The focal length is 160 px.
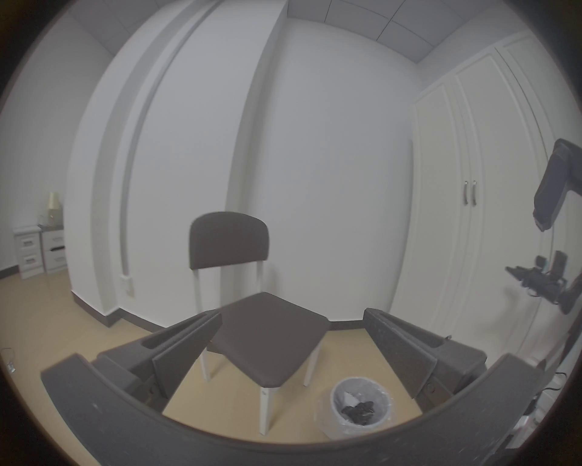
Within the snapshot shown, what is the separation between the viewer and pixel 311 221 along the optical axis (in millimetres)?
984

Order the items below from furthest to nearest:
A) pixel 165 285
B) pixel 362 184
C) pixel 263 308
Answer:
pixel 362 184 > pixel 165 285 > pixel 263 308

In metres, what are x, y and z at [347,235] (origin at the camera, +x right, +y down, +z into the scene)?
(0.379, 0.012, 1.015)

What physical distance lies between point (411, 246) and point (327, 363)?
0.87 m

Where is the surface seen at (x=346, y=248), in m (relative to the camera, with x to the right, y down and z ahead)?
(0.377, 0.105, 1.026)

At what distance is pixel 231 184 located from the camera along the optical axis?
70.4 centimetres

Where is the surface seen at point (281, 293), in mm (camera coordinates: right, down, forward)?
(-66, 406, 1020)

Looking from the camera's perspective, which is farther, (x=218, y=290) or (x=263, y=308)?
(x=218, y=290)

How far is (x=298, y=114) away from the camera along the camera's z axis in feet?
2.94

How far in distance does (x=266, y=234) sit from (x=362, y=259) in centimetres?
71.3

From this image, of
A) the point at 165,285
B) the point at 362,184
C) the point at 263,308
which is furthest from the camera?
the point at 362,184

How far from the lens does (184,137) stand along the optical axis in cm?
60.4

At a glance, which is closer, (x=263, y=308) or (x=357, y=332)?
(x=263, y=308)

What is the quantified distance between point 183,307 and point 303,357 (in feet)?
2.28

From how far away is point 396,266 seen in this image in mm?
1080

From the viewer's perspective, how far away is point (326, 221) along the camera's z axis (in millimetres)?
993

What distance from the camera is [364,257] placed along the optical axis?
3.427ft

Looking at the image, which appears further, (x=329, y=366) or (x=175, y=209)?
(x=329, y=366)

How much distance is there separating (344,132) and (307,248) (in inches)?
32.72

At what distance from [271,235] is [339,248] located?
455mm

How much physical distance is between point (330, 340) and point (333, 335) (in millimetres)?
69

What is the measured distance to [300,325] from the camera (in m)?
0.52

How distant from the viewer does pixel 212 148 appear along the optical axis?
24.62 inches
